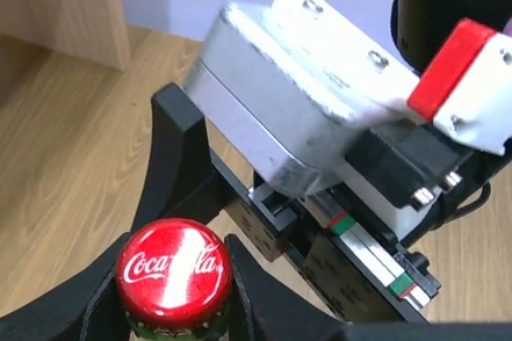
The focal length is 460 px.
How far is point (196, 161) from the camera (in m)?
0.176
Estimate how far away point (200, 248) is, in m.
0.113
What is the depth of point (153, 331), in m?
0.107
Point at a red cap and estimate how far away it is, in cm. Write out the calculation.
Position in the image: (173, 274)
Opposite edges: (116, 275), (231, 275)
Apparent size = 231 - 116 = 115 px
Physical size ≈ 2.8 cm
Distance = focal length × physical size / apparent size = 460 × 2.8 / 115 = 11.2 cm
